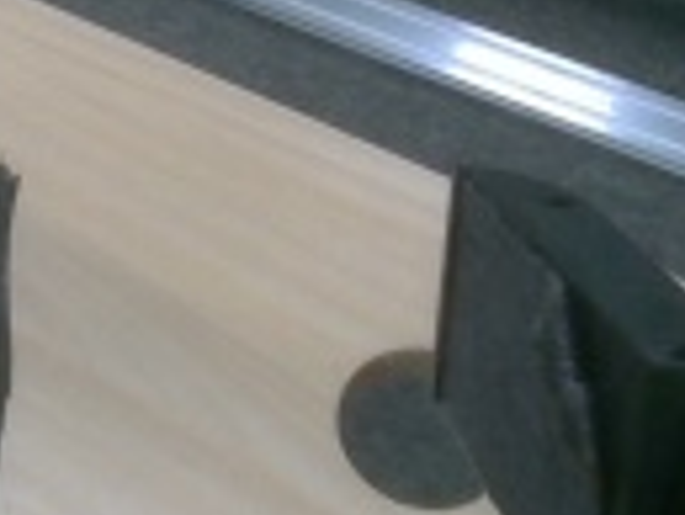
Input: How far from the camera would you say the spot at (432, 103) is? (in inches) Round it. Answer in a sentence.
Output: In this image, the depth of the spot at (432, 103) is roughly 48 inches.
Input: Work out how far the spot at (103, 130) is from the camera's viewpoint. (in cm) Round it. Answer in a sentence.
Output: Measured from the camera, the spot at (103, 130) is 39 centimetres away.
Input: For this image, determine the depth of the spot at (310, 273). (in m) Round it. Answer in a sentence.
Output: Along the camera's viewing axis, the spot at (310, 273) is 0.37 metres out.
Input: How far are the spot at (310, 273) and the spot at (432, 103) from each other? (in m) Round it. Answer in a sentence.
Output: The real-world distance between the spot at (310, 273) and the spot at (432, 103) is approximately 0.88 metres.
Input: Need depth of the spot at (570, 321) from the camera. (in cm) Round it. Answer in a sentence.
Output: The spot at (570, 321) has a depth from the camera of 8 centimetres.
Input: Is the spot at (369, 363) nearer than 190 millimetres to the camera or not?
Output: No.
